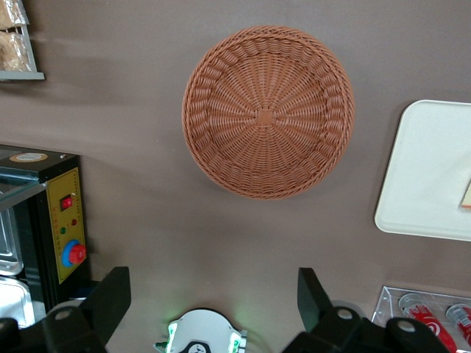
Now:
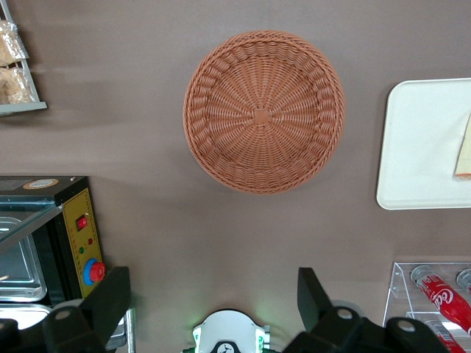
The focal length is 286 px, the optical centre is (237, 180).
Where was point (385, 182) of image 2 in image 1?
[386, 202]
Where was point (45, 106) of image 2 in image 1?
[42, 77]
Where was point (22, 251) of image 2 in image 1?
[2, 223]
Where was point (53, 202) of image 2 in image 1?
[37, 179]
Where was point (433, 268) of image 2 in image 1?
[423, 297]
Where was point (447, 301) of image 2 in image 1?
hidden
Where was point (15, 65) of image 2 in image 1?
[15, 30]
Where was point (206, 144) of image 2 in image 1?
[203, 139]
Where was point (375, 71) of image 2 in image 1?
[392, 85]
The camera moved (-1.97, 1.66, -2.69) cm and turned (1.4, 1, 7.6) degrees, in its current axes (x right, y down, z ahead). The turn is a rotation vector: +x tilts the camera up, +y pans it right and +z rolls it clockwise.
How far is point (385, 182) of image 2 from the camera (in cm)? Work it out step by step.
Match in image 1: (386, 202)
Lens distortion: small
Without the rotation = (386, 202) rotated by (-1.4, -1, -7.6) degrees = (382, 189)
Disparity in y = 189 - 182 = 7 px, too small to triangulate
Estimated depth ≈ 60.2 cm
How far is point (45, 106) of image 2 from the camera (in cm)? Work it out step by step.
Match in image 1: (42, 77)
Lens distortion: small
Without the rotation = (42, 77) rotated by (-1.4, -1, -7.6) degrees = (25, 111)
Disparity in x = 25 - 45 = -20 px
Pixels from centre = 25 - 237 = -212 px
Depth = (focal length × move right - pixels from centre × move ahead) / disparity = (286 × (-1.97) - (-212) × (-2.69)) / (-20) = (-563.42 - 570.28) / (-20) = -1133.7 / (-20) = 56.7 cm
